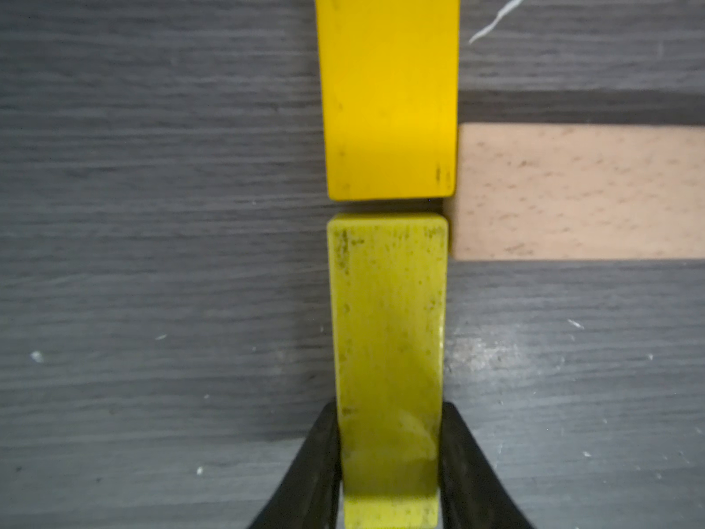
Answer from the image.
> How far back is the point at x=530, y=411 relative to the point at x=514, y=21, as seen by the camera? No need to be exact.
~27mm.
> Quick sanity check: the point at x=408, y=480 more than 54mm out from the camera? (yes/no)
Yes.
> What's the depth to the point at x=402, y=389? No need to be exact.
~72mm.
> What distance separates the point at x=218, y=402 from the camera? No need to be exact.
~94mm.
> Estimate the distance that separates the point at x=402, y=389 and the point at x=142, y=418. No need to be exact.
~80mm.
> How much is the distance from the point at x=408, y=480 to the point at x=218, y=402? No need to be exact.
~59mm.
